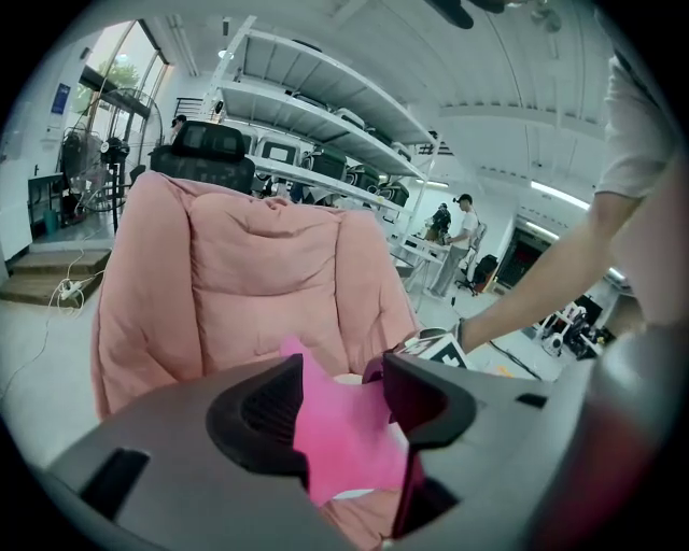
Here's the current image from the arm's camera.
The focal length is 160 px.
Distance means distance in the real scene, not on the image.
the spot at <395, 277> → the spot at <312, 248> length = 10 in.
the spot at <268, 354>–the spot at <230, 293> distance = 7 in.
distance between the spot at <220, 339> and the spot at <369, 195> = 55 in.
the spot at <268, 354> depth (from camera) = 14 in.
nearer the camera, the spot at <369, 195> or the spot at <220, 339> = The spot at <220, 339>.
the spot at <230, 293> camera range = 12 in.
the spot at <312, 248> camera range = 16 in.
